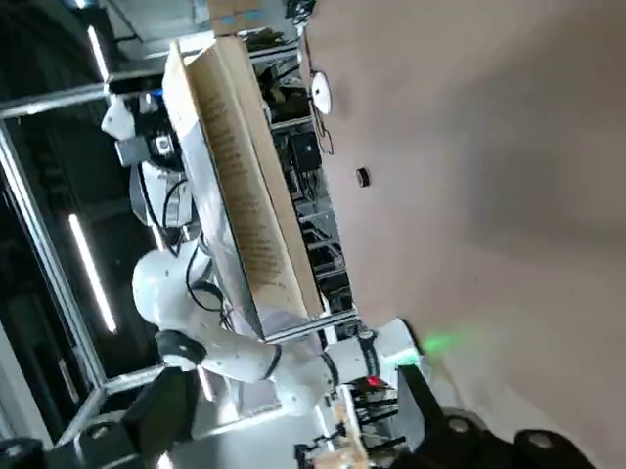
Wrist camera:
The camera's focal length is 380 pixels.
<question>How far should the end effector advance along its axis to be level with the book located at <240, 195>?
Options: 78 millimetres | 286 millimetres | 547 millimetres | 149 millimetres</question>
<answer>149 millimetres</answer>
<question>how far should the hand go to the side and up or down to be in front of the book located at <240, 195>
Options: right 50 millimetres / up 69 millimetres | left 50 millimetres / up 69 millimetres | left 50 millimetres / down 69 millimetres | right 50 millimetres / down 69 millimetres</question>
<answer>left 50 millimetres / up 69 millimetres</answer>
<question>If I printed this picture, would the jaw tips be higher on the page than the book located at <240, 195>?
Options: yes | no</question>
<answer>no</answer>
